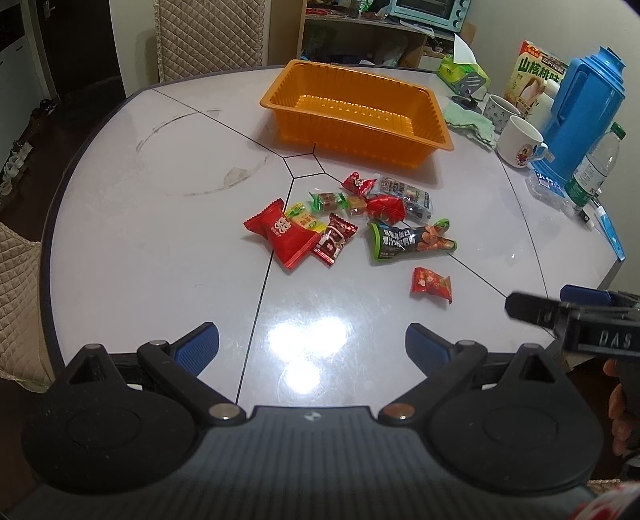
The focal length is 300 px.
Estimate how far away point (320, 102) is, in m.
0.509
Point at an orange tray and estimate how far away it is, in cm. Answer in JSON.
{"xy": [334, 107], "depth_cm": 50.6}
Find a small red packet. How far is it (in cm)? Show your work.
Pixel: (290, 241)
Opposite edges: (262, 211), (306, 253)
Apparent size = √((306 - 262)² + (253 - 211)²) = 61 px
Real size ≈ 6.3 cm
Depth = focal length × real size / apparent size = 300 × 6.3 / 61 = 31.0 cm
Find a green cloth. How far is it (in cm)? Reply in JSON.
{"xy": [474, 125], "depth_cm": 49.5}
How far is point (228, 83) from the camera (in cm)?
53.0
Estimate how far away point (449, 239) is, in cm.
33.5
